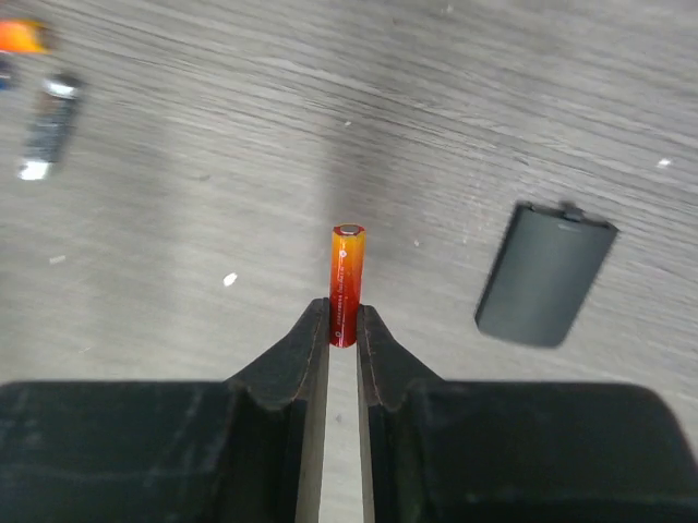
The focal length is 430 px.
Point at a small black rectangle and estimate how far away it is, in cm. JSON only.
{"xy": [553, 250], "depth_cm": 16.1}
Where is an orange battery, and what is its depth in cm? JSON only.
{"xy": [20, 35], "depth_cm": 14.2}
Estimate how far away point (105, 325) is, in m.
0.204
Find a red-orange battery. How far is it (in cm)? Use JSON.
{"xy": [347, 236], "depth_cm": 12.4}
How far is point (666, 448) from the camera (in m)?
0.031
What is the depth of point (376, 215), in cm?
16.7
